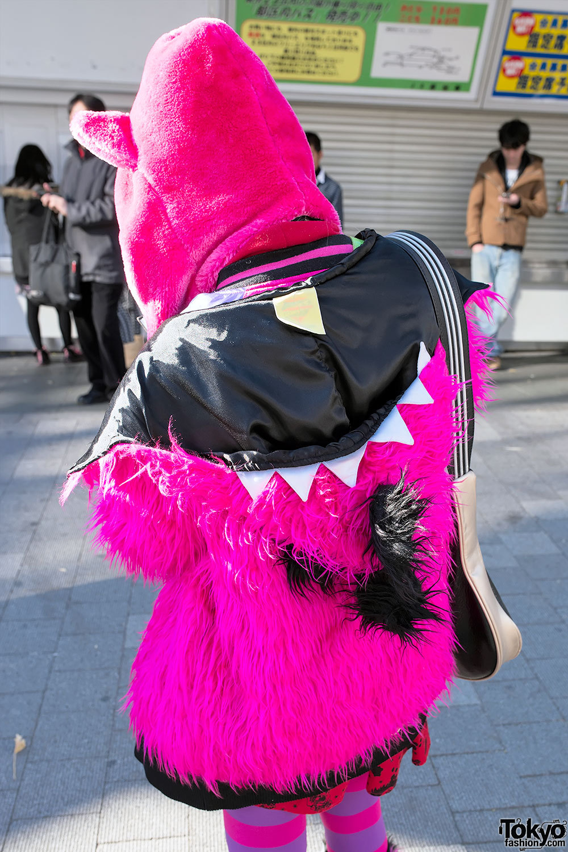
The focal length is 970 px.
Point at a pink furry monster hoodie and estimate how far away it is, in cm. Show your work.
Position in the image: (262, 497)
Opposite edges: (203, 20), (310, 789)
Size in pixels = sqrt((310 - 203)^2 + (789 - 20)^2) = 776 px
True size ≈ 129.9 cm
Depth = focal length * true size / size in pixels = 970 * 129.9 / 776 = 162.4 cm
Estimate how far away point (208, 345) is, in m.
1.521
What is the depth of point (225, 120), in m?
1.575
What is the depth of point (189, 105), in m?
1.563
